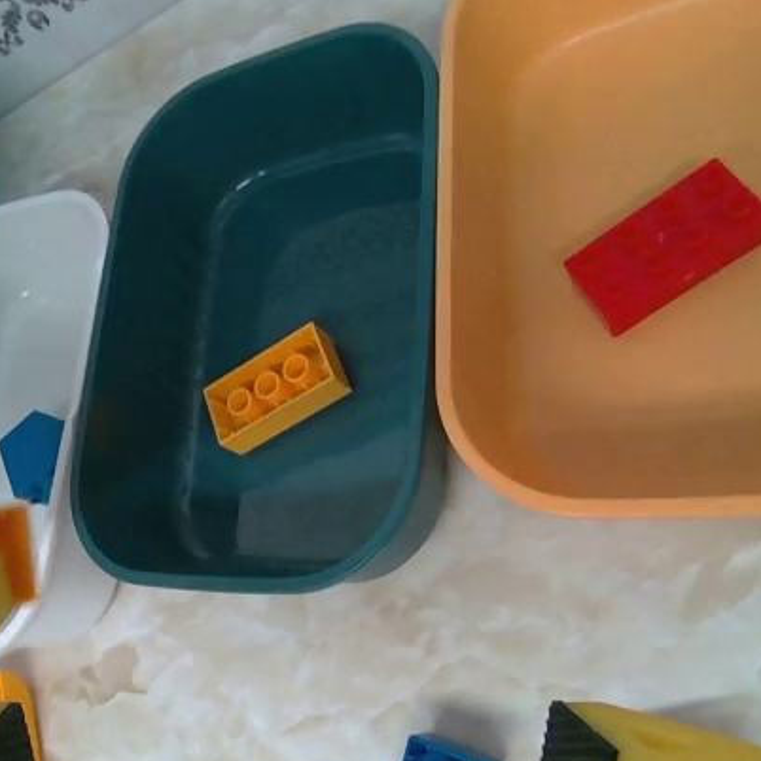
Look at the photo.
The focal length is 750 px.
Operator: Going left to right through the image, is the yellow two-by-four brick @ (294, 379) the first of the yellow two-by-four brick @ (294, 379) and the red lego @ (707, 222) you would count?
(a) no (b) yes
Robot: b
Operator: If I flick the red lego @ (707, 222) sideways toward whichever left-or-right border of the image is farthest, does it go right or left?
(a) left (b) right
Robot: a
